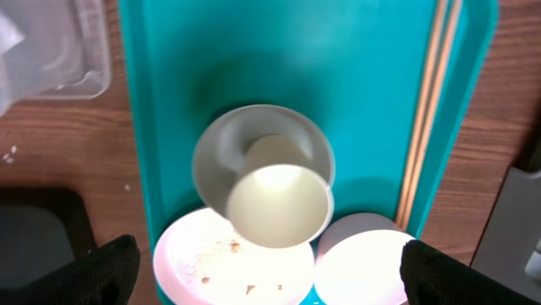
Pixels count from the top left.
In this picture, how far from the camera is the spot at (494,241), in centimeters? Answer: 31.4cm
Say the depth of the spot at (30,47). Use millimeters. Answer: 231mm
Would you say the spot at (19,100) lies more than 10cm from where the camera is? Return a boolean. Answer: true
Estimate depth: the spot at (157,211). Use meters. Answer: 0.302m
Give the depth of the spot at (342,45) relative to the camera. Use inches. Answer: 9.4in
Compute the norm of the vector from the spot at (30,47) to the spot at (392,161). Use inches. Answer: 13.7in
